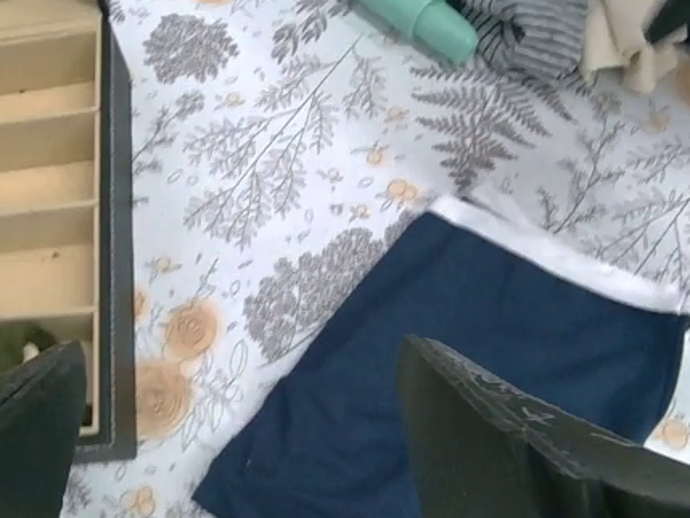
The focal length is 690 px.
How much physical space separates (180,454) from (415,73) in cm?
26.5

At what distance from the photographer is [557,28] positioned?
0.407 meters

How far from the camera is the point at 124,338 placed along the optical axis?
341 mm

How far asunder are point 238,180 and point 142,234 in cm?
6.4

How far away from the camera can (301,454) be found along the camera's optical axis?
0.328 meters

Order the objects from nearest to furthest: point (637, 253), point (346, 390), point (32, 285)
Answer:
point (346, 390), point (32, 285), point (637, 253)

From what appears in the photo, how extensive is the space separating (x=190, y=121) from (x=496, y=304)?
0.210 meters

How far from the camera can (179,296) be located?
14.66 inches

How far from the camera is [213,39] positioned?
1.465ft

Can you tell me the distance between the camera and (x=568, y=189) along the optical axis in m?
0.406

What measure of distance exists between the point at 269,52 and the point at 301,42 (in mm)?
22

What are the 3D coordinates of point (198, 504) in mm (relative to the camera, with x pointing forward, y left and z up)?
(320, 70, -117)

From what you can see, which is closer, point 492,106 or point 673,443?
point 673,443

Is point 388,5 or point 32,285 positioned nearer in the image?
point 32,285

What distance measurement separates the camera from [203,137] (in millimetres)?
415

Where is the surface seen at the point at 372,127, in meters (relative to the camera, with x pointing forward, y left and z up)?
(0.420, -0.015, 0.078)

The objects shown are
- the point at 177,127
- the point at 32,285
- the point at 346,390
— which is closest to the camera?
the point at 346,390

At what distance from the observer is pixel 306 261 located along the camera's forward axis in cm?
38.3

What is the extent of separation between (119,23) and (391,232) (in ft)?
0.774

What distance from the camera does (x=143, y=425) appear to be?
34.3 cm

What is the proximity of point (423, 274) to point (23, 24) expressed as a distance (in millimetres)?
271

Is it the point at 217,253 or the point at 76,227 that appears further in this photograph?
the point at 217,253

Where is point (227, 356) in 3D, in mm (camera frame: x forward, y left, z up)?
(360, 63, -51)
